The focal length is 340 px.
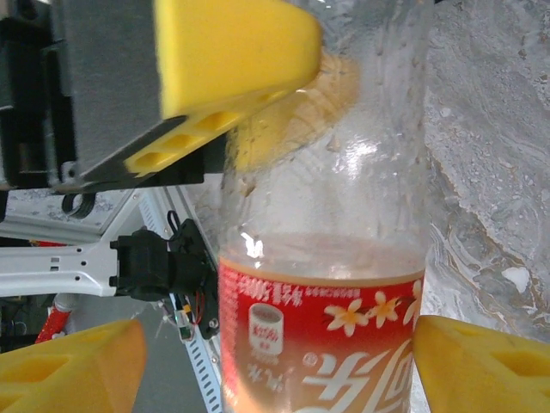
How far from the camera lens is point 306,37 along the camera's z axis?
0.262 feet

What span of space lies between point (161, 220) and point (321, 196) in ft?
2.00

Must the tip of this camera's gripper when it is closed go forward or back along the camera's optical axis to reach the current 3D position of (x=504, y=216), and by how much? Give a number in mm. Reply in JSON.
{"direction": "forward", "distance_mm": 213}

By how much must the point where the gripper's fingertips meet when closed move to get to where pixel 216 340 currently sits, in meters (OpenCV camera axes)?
(-0.090, 0.163, 0.404)

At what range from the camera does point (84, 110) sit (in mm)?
85

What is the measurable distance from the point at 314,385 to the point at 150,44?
0.09m

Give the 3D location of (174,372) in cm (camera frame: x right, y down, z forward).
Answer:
(-16.8, 27.3, 54.8)

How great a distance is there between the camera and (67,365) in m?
0.07

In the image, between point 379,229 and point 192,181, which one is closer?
point 379,229

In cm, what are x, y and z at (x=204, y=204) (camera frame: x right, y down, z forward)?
(-12.5, -0.4, 58.2)

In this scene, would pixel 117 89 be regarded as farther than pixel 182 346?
No

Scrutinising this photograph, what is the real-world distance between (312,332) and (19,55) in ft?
0.36

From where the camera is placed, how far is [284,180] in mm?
89

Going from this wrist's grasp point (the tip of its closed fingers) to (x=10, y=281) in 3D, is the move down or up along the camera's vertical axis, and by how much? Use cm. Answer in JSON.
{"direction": "down", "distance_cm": 4.7}

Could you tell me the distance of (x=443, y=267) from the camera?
0.33m

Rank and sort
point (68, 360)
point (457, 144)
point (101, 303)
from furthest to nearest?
point (101, 303)
point (457, 144)
point (68, 360)

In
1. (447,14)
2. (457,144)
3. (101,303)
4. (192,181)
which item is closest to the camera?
(192,181)

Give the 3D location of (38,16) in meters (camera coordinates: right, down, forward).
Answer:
(-0.074, -0.059, 0.104)

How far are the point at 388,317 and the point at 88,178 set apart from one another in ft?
0.28

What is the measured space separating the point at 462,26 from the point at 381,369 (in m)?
0.41

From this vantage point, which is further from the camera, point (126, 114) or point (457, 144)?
point (457, 144)

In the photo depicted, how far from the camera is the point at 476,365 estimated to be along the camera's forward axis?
6.6 cm

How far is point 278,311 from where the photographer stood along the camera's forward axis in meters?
0.08

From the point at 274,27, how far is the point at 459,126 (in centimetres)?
33.4

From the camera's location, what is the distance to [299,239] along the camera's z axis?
0.08m

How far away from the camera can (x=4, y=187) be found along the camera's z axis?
10.0 cm

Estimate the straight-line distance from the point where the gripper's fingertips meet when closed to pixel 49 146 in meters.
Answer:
0.09
